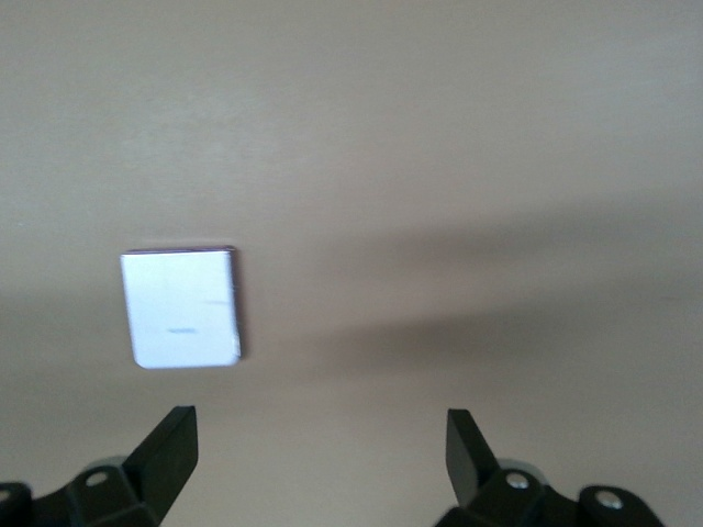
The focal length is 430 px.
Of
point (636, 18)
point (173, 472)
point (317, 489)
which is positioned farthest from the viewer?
point (317, 489)

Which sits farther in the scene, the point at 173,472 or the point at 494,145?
the point at 494,145

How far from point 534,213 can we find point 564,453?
7.53 inches

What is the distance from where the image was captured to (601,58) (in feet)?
0.92

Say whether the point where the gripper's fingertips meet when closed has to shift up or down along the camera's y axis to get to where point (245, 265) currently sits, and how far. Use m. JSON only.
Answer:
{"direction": "up", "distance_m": 0.060}

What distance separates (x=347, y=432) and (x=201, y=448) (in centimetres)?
11.7

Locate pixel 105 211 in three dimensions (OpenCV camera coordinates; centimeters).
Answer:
(-17.8, -3.9, 30.2)

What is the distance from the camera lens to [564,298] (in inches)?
12.13

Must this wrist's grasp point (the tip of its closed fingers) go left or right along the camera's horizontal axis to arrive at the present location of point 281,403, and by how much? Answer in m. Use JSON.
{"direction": "left", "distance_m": 0.045}

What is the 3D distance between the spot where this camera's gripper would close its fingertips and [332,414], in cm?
17.3

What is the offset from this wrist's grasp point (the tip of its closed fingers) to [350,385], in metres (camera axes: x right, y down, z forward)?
(0.008, 0.032, 0.159)

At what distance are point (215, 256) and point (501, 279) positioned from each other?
7.95 inches

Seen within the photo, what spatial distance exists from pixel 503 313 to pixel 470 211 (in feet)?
0.26

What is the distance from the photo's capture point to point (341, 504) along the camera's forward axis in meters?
0.34

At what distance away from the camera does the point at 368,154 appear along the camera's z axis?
293 millimetres

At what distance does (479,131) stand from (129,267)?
0.843ft

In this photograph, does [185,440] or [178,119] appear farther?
[178,119]

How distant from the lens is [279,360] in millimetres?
321

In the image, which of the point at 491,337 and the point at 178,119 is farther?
the point at 491,337

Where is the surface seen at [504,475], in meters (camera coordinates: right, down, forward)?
(0.038, 0.053, 0.107)

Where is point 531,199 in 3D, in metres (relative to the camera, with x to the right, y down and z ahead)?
(0.124, -0.046, 0.296)

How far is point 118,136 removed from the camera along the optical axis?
0.961ft

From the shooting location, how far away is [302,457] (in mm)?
334

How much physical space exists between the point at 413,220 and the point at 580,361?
0.17 m

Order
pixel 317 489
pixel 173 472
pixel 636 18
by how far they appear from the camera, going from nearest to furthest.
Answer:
pixel 173 472 → pixel 636 18 → pixel 317 489

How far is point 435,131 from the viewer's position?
289 millimetres

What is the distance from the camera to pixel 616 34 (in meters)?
0.28
